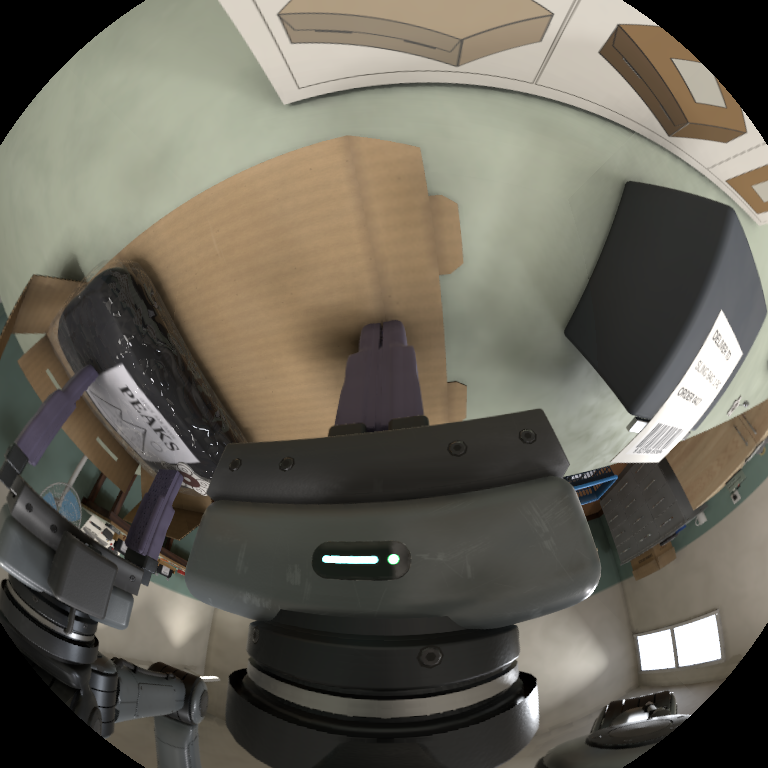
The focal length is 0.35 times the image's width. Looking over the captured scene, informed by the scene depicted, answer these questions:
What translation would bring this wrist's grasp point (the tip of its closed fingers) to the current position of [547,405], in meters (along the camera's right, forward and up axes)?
(0.125, 0.032, -0.039)

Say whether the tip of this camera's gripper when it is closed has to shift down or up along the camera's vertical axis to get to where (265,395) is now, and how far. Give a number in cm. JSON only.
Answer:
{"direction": "down", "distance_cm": 3.1}

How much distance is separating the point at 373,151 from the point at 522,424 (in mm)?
121

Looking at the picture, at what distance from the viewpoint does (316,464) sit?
0.064m

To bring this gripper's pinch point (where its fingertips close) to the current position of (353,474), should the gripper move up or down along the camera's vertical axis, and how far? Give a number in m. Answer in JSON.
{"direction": "down", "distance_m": 0.044}

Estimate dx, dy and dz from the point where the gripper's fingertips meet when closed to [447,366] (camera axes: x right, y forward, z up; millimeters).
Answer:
(37, 11, -12)

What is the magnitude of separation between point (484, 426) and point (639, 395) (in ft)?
0.292

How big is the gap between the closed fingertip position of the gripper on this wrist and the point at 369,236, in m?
0.060

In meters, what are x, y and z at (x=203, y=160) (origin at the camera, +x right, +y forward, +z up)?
(-0.091, 0.082, 0.112)

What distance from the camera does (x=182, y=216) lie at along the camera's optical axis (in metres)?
0.098

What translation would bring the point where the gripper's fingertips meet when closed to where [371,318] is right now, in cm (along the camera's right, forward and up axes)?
(-0.8, -1.0, 1.2)

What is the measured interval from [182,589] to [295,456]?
11.138ft

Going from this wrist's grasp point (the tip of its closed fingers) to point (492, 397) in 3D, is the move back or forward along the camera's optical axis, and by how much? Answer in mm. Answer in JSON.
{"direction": "forward", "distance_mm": 27}

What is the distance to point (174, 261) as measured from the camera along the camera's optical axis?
0.374ft

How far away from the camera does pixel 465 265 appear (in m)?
0.123

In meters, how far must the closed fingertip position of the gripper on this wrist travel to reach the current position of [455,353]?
0.042

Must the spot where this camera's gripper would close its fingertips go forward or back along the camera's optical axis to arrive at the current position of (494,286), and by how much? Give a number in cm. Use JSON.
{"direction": "back", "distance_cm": 2.2}

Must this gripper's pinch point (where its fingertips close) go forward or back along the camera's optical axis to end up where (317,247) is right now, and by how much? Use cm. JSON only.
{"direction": "back", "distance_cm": 3.5}

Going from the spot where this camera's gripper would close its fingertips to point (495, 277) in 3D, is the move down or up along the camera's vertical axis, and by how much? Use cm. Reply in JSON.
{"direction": "up", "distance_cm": 3.3}

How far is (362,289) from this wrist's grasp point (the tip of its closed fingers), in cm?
3.4
